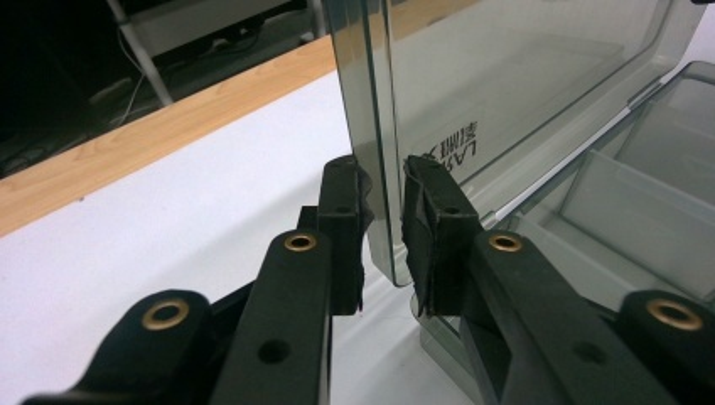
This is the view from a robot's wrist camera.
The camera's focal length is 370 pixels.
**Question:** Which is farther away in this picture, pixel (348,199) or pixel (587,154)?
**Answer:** Looks like pixel (587,154).

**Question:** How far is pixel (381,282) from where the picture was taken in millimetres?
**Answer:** The depth is 164 mm.

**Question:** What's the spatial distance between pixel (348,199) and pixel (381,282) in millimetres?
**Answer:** ~85 mm

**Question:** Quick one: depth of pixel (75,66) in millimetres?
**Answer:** I'd estimate 1288 mm.

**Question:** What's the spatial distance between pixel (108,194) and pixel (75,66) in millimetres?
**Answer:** I'd say 1447 mm.

